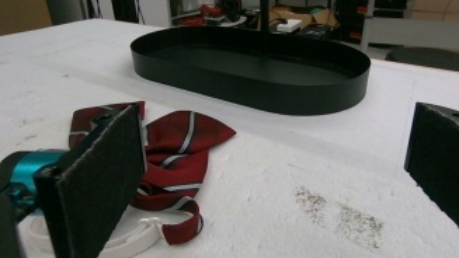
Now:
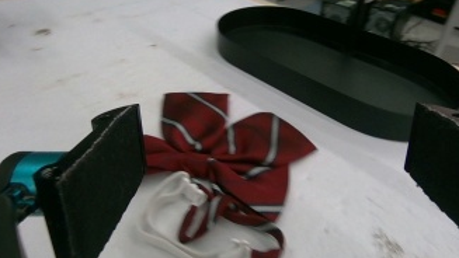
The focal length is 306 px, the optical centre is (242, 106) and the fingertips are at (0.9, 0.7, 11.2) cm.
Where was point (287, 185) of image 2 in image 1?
[206, 167]
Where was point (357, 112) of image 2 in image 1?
[276, 97]
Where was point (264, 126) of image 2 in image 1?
[180, 121]
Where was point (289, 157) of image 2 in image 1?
[207, 143]
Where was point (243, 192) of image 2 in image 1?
[156, 177]
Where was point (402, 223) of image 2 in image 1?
[322, 178]
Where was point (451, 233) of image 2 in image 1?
[369, 177]
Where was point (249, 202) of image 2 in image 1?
[162, 185]
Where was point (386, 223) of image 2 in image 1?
[308, 181]
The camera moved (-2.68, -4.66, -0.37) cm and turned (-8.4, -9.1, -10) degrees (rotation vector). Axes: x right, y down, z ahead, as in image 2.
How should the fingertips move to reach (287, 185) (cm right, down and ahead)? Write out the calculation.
In image 1: (206, 167)
Lens distortion: small
Without the rotation = (206, 167) rotated by (8.4, 9.1, 10) degrees = (249, 118)
Shift in y = 118 - 185 = -67 px
Pixels from centre = 118 - 106 = 12 px
Depth = (focal length × move down - pixels from centre × move ahead) / shift = (306 × (-4.66) - 12 × (-0.37)) / (-67) = (-1425.96 - (-4.44)) / (-67) = -1421.52 / (-67) = 21.2 cm
Right of the camera = (x - centre x) × depth / focal length = (287 - 242) × 21.2 / 306 = 3.1 cm
Down from the camera = (y - centre y) × depth / focal length = (185 - 106) × 21.2 / 306 = 5.5 cm
Offset = (right, down, depth) - fingertips = (3.1, 5.5, 21.2) - (0.9, 0.7, 11.2) = (2.2, 4.8, 10.0) cm
If I closed now, would that point be between the fingertips? no
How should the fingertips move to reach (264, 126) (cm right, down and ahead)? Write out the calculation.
In image 1: (180, 121)
Lens distortion: small
Without the rotation = (180, 121) rotated by (8.4, 9.1, 10) degrees = (231, 70)
Shift in y = 70 - 126 = -56 px
Pixels from centre = 70 - 106 = -36 px
Depth = (focal length × move down - pixels from centre × move ahead) / shift = (306 × (-4.66) - (-36) × (-0.37)) / (-56) = (-1425.96 - 13.32) / (-56) = -1439.28 / (-56) = 25.7 cm
Right of the camera = (x - centre x) × depth / focal length = (264 - 242) × 25.7 / 306 = 1.8 cm
Down from the camera = (y - centre y) × depth / focal length = (126 - 106) × 25.7 / 306 = 1.7 cm
Offset = (right, down, depth) - fingertips = (1.8, 1.7, 25.7) - (0.9, 0.7, 11.2) = (0.9, 1.0, 14.5) cm
If I closed now, would that point be between the fingertips? no
